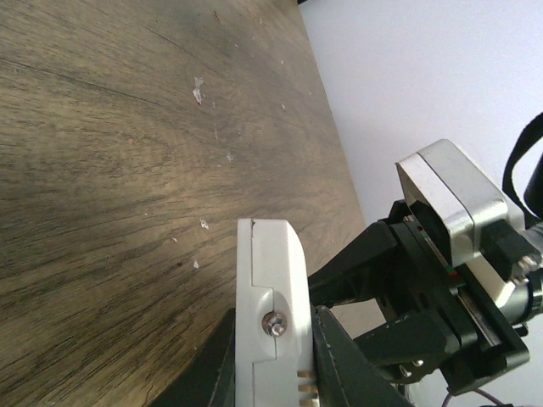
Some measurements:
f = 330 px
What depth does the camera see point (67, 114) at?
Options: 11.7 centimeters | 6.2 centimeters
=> 11.7 centimeters
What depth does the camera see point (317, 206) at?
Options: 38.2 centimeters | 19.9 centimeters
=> 38.2 centimeters
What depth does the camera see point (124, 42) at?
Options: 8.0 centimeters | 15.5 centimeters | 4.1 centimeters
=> 15.5 centimeters
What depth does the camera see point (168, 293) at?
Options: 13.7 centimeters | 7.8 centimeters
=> 13.7 centimeters
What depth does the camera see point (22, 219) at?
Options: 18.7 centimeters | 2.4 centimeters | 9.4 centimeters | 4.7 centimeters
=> 9.4 centimeters
